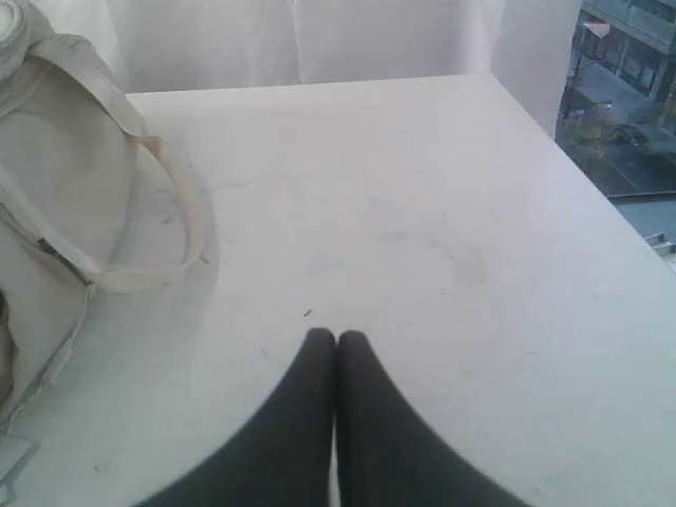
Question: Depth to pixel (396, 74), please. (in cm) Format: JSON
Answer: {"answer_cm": 80.2}

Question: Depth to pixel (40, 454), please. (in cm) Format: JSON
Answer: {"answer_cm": 27.6}

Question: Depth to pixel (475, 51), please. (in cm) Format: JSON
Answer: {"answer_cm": 78.4}

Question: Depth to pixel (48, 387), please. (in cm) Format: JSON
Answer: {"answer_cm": 31.0}

